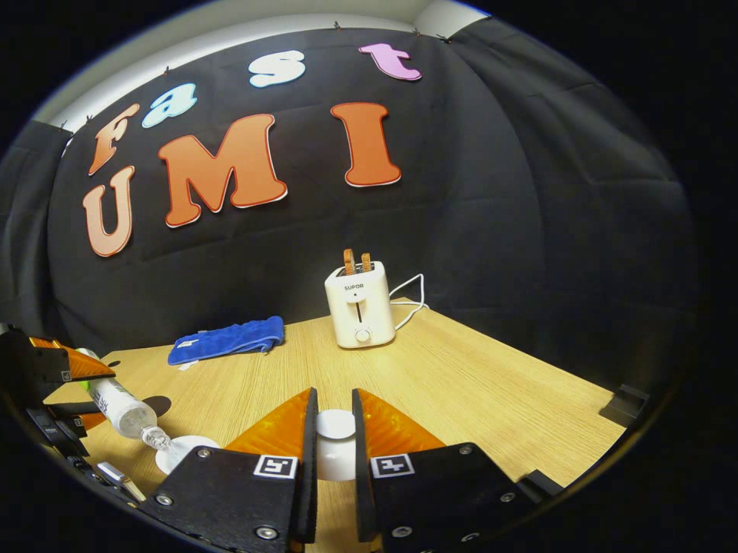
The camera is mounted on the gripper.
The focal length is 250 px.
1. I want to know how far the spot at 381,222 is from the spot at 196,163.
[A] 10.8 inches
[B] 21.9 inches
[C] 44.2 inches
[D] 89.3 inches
[B]
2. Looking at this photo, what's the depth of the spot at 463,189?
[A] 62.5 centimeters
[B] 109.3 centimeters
[A]
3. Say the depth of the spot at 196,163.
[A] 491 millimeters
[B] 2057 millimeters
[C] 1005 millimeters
[A]
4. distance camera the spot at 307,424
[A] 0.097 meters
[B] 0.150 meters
[A]
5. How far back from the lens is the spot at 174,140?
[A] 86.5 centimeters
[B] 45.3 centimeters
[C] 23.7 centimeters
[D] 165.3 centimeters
[B]
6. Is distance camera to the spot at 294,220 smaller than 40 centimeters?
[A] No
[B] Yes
[A]
